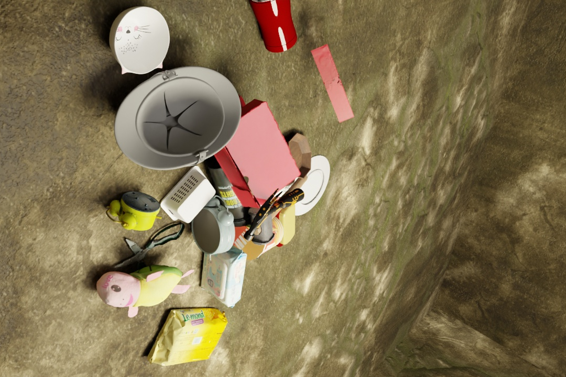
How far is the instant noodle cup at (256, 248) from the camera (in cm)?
134.2
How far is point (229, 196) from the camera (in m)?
1.15
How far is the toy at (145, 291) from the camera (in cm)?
110.9
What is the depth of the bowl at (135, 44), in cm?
85.3
